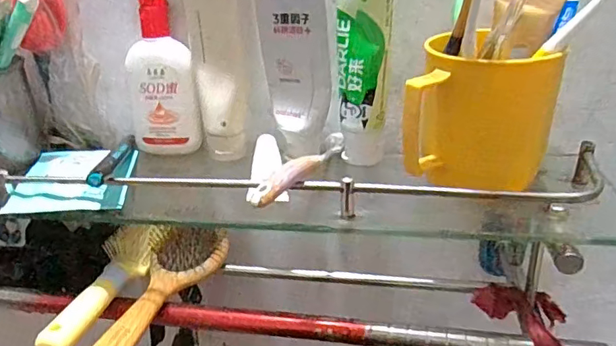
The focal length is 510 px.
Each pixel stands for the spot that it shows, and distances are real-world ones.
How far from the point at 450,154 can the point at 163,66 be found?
0.754 feet

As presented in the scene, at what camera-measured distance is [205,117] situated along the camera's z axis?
1.362 ft

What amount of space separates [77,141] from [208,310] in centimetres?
20.7

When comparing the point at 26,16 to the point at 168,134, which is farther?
the point at 168,134

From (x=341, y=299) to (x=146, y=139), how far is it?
0.253 meters

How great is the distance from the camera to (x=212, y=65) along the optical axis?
40.1 cm

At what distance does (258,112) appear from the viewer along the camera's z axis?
0.433 m

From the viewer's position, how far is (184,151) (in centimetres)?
44.4

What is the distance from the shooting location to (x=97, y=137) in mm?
465

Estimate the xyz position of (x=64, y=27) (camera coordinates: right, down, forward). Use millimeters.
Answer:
(-207, -123, 415)

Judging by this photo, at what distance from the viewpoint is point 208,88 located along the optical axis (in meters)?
0.408

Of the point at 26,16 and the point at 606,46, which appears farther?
the point at 606,46

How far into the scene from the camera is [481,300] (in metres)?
0.394

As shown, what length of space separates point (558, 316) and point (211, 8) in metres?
0.334

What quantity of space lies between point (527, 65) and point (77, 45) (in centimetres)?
34.5

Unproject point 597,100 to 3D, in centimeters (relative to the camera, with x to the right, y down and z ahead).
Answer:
(21.5, -5.4, 41.8)

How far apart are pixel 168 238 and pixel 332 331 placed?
15.8cm

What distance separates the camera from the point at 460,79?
32.9 centimetres

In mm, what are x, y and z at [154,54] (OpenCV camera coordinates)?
(-127, -96, 408)

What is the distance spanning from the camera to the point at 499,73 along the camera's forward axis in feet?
1.058
